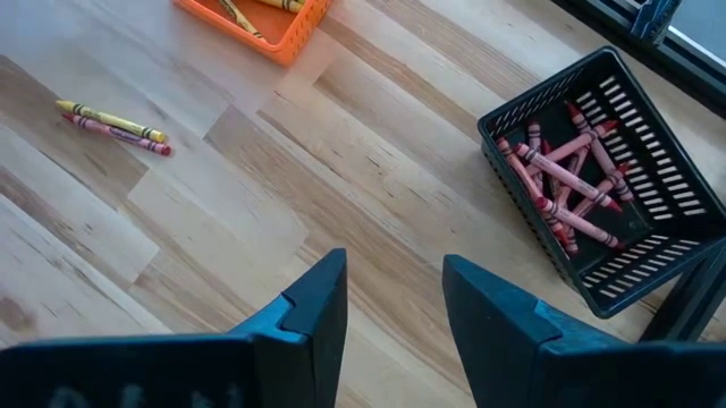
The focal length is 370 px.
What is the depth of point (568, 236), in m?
0.278
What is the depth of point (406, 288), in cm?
28.9
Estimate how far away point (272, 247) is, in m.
0.292
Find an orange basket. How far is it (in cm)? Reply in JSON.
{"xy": [266, 17], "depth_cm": 30.9}
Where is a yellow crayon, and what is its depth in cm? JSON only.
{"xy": [150, 134], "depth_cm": 29.6}
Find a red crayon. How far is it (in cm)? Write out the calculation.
Pixel: (581, 186)
Endpoints: (516, 146), (621, 211)
Span in the image = √((621 − 516)² + (211 − 146)²) = 123 px
Real span ≈ 9.4 cm
Distance from the camera = focal length × real span ÷ span in the image = 370 × 9.4 ÷ 123 = 28.3 cm
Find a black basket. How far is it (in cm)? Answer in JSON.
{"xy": [669, 224], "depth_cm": 27.6}
